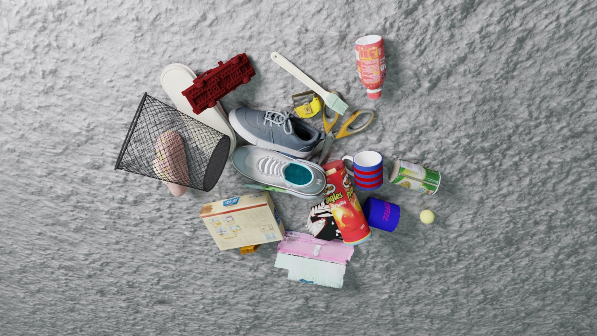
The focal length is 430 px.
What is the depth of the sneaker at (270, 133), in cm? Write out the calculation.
Opposite edges: (228, 115), (319, 142)
True span parallel to the image plane ≈ 23.0 cm
Apparent span = √((319 − 228)² + (142 − 115)²) = 95 px
Depth = focal length × true span ÷ apparent span = 430 × 23.0 ÷ 95 = 104.1 cm
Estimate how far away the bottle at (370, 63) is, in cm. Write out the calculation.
Opposite edges: (368, 35), (374, 99)
True span parallel to the image plane ≈ 14.4 cm
Apparent span = √((374 − 368)² + (99 − 35)²) = 64 px
Depth = focal length × true span ÷ apparent span = 430 × 14.4 ÷ 64 = 96.8 cm
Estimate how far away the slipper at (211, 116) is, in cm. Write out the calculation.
Opposite edges: (165, 67), (234, 149)
True span parallel to the image plane ≈ 26.4 cm
Apparent span = √((234 − 165)² + (149 − 67)²) = 107 px
Depth = focal length × true span ÷ apparent span = 430 × 26.4 ÷ 107 = 106.1 cm
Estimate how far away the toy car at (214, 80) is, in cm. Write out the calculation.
Opposite edges: (189, 103), (249, 61)
True span parallel to the image plane ≈ 16.7 cm
Apparent span = √((249 − 189)² + (103 − 61)²) = 73 px
Depth = focal length × true span ÷ apparent span = 430 × 16.7 ÷ 73 = 98.4 cm
